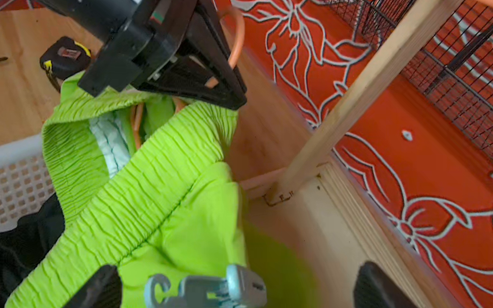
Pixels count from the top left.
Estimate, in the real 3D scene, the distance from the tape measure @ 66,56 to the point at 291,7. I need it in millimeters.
about 458 millimeters
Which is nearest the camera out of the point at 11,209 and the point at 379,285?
the point at 379,285
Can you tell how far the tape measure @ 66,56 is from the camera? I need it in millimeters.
about 525 millimeters
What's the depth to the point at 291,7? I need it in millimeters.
about 670 millimeters
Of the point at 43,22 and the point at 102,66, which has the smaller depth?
the point at 102,66
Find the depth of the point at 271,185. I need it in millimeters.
about 532 millimeters
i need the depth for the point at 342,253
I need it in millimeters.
about 554 millimeters
